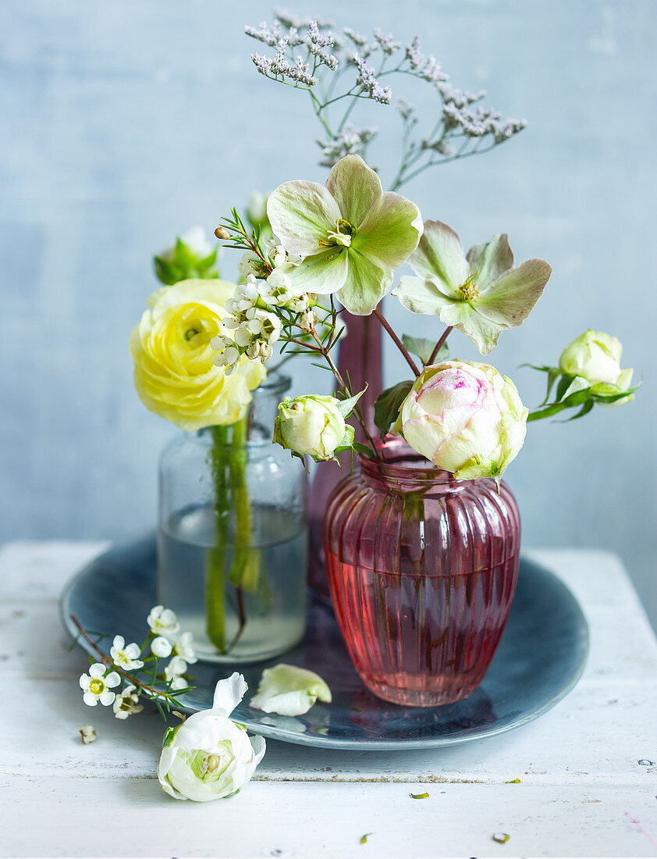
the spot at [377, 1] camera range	0.73 meters
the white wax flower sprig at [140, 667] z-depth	0.50 meters
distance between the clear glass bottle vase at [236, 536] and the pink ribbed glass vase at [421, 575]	0.11 meters
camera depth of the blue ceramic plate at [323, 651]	0.57 meters
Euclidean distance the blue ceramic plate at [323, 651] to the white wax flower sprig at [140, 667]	0.11 meters
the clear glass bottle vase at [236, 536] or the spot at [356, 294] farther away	The clear glass bottle vase at [236, 536]
